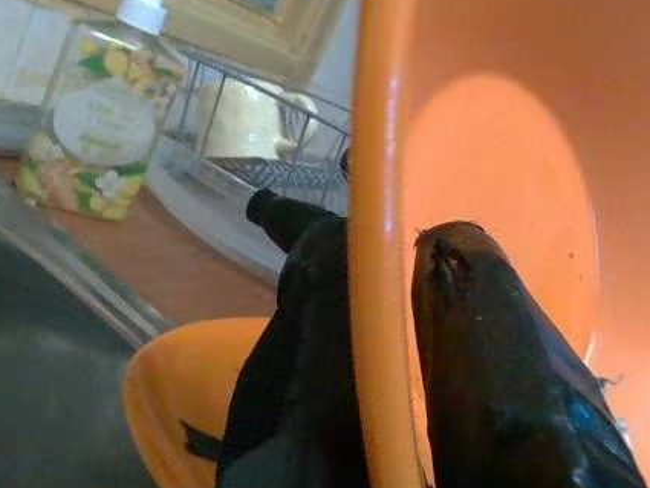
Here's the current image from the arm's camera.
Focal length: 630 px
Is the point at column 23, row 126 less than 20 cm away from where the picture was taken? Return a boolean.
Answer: false
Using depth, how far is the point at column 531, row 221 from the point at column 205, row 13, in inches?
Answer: 21.8 in
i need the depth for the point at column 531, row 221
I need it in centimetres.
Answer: 14.2 cm
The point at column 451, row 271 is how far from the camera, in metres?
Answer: 0.076 m
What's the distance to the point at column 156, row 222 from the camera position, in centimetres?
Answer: 47.9 cm
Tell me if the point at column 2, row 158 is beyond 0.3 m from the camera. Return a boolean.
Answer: true
